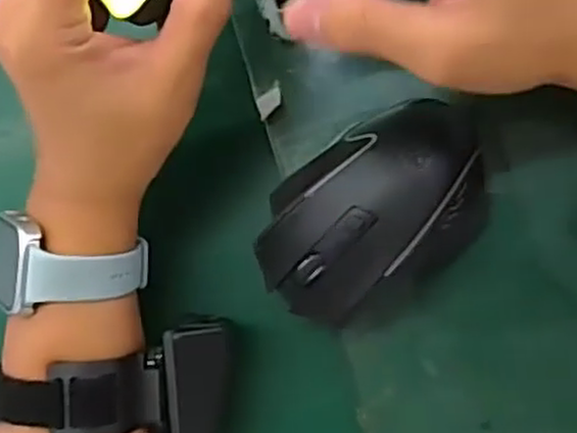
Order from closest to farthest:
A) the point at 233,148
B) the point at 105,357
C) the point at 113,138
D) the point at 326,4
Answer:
the point at 326,4 → the point at 113,138 → the point at 105,357 → the point at 233,148

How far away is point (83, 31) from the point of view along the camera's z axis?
284 mm

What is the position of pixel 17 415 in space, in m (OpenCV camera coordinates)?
(-0.119, 0.088, 0.333)

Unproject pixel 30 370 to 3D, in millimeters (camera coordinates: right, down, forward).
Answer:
(-113, 67, 330)

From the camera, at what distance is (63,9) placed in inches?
10.84

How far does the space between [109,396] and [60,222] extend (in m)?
0.081

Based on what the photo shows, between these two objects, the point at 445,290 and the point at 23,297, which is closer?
the point at 23,297

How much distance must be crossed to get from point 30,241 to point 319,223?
0.407 feet

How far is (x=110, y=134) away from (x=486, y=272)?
0.186 meters

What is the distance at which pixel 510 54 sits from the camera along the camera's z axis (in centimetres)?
27.1

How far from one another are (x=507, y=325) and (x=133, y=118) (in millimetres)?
199

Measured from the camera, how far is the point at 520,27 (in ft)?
0.866

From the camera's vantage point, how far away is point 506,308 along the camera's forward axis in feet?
1.169

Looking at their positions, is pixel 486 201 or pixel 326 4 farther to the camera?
pixel 486 201

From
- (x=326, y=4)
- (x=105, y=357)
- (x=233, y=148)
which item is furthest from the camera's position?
(x=233, y=148)

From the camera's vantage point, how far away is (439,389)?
14.33 inches

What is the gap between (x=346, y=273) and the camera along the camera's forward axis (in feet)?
1.097

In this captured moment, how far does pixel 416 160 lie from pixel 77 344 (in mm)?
171

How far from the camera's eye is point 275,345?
41.0 centimetres

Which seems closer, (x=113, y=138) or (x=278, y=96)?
(x=113, y=138)

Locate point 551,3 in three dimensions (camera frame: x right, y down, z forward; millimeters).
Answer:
(93, -75, 262)

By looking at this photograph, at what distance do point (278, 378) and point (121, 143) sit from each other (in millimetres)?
167

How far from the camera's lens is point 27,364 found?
0.331 meters
